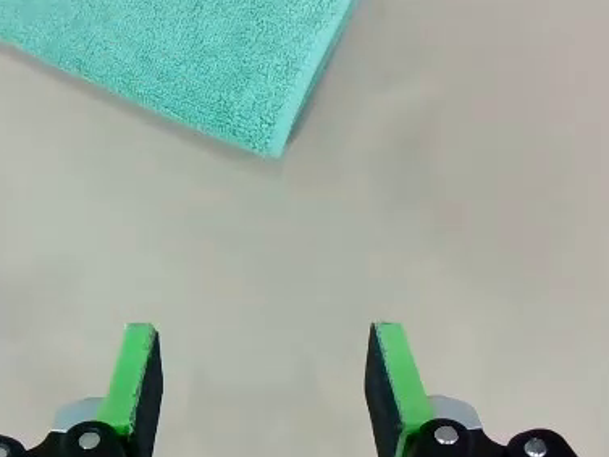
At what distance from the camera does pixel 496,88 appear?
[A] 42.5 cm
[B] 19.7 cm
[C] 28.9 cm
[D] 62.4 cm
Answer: [C]
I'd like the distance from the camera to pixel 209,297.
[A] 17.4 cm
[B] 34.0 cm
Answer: [B]
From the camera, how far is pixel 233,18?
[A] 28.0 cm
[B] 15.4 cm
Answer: [A]
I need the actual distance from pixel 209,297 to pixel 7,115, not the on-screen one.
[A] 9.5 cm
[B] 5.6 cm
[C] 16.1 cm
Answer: [C]
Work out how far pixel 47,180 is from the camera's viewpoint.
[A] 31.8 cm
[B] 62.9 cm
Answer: [A]
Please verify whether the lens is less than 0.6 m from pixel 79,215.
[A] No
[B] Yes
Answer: [B]
